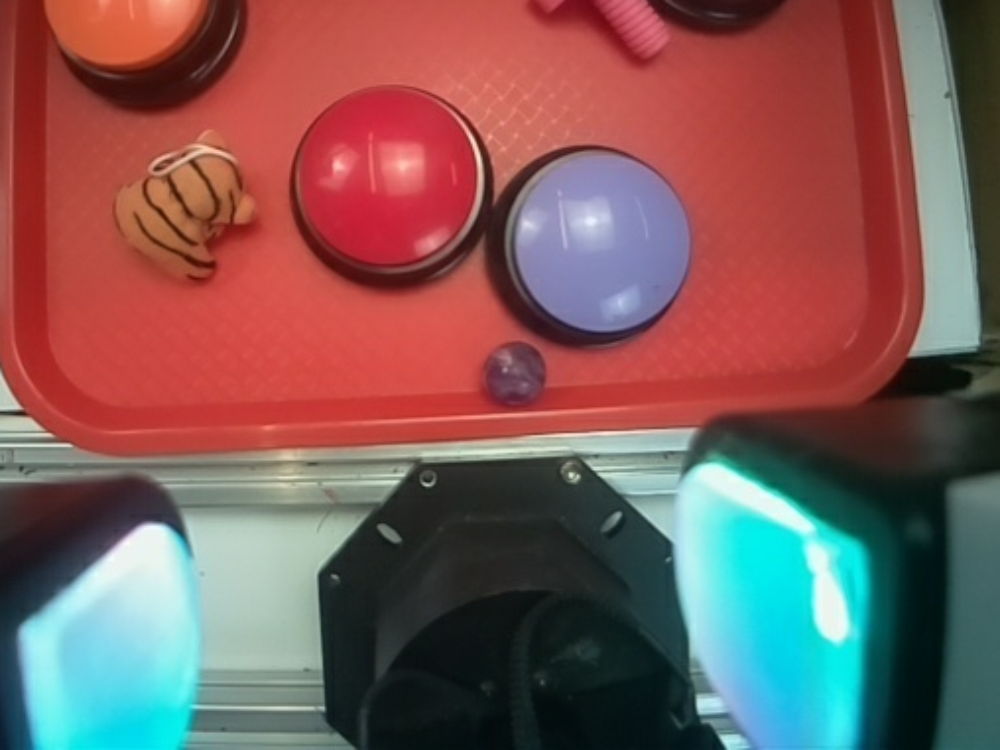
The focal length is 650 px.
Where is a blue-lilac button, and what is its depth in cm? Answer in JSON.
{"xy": [593, 237], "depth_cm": 26.0}
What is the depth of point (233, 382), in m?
0.287
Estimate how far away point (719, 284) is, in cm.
29.6
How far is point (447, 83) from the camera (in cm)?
29.5
